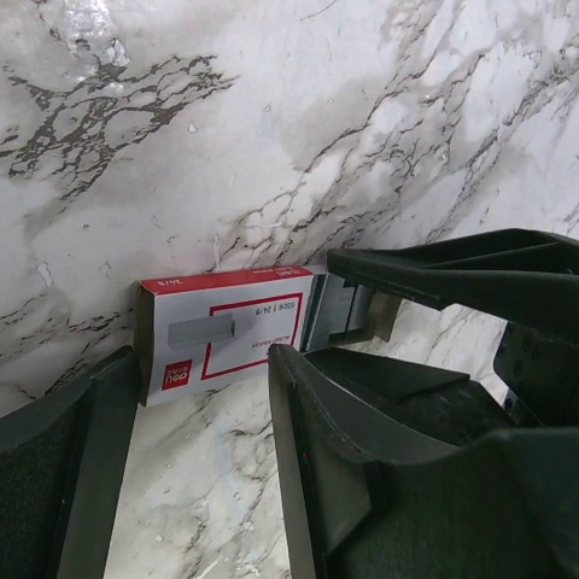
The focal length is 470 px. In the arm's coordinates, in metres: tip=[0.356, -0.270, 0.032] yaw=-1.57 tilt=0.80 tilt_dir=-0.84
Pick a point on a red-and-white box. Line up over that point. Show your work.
Red-and-white box: pixel (209, 328)
Going straight down, the gripper lands at: (195, 350)
Offset right in the image ≈ 0.005 m
Offset up in the image ≈ 0.007 m
Image right, in the arm's axes = (cos(yaw), sin(yaw)) = (cos(-1.57), sin(-1.57)) = (0.001, -1.000)
Image up, in the arm's axes = (-sin(yaw), cos(yaw)) = (1.000, 0.001)
Move = offset right * image right + offset up * image up = 0.005 * (0.001, -1.000) + 0.007 * (1.000, 0.001) = (0.007, -0.005) m
New position = tip + move = (0.356, -0.270) + (0.007, -0.005) = (0.363, -0.275) m
Distance to move = sqrt(0.007^2 + (-0.005)^2) = 0.009 m
Lined up before the move (within 0.02 m)? 0.009 < 0.02, so yes
